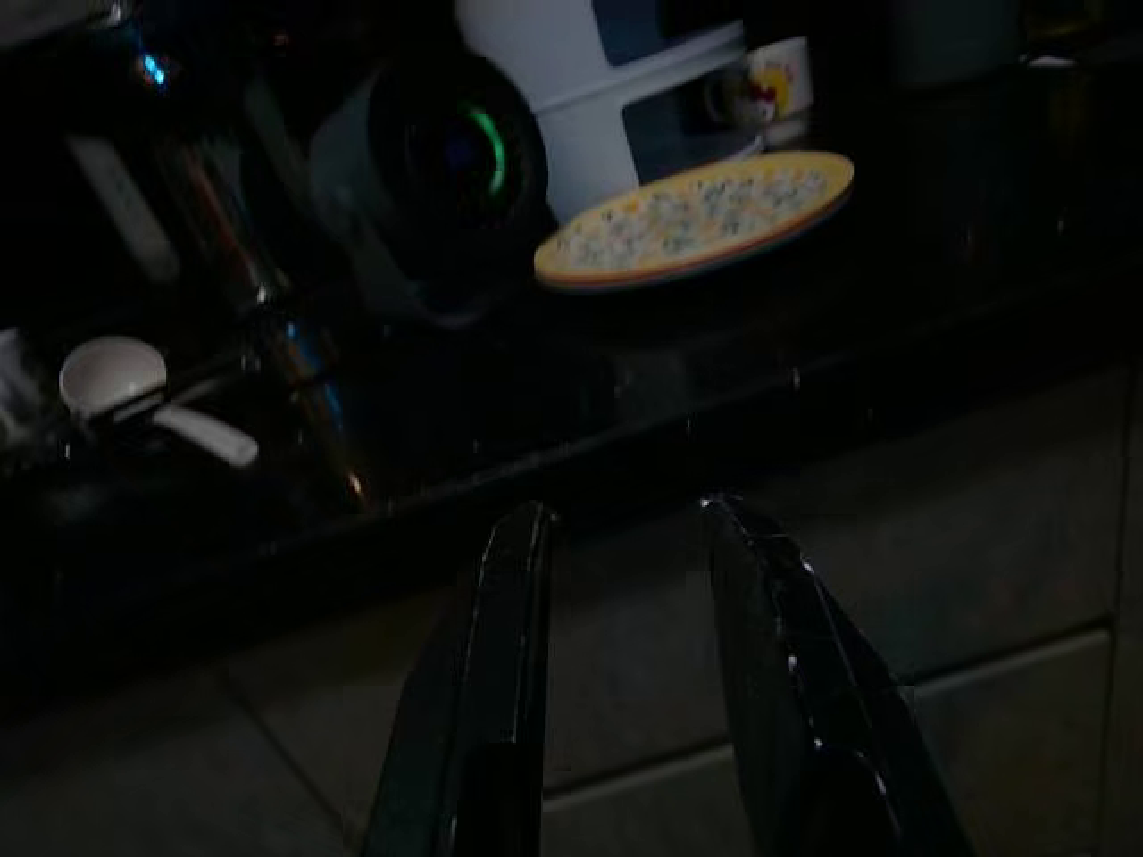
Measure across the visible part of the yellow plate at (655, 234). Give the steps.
True size ≈ 21.1 cm
Endpoints: (536, 274), (853, 168)
Apparent size = sqrt((853 - 536)^2 + (274 - 168)^2) = 334 px
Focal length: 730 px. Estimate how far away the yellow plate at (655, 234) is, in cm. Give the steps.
Depth = focal length * true size / apparent size = 730 * 21.1 / 334 = 46.1 cm
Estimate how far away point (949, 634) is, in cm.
42.1
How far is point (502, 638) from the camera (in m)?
0.074
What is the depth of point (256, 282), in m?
0.584
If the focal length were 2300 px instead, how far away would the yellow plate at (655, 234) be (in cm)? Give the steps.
Depth = focal length * true size / apparent size = 2300 * 21.1 / 334 = 145.3 cm
